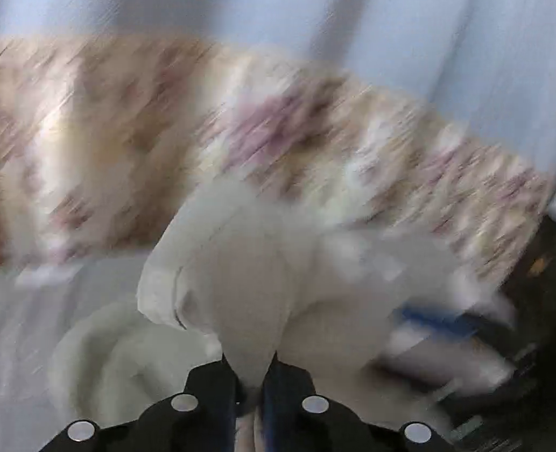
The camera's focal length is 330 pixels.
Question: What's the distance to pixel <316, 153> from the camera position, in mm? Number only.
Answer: 582

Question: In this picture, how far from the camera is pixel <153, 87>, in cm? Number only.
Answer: 35.6

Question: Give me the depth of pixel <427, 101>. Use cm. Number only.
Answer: 50.7

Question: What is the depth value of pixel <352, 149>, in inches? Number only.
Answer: 22.4

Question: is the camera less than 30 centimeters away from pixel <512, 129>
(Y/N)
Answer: N

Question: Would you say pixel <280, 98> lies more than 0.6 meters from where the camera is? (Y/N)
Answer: N

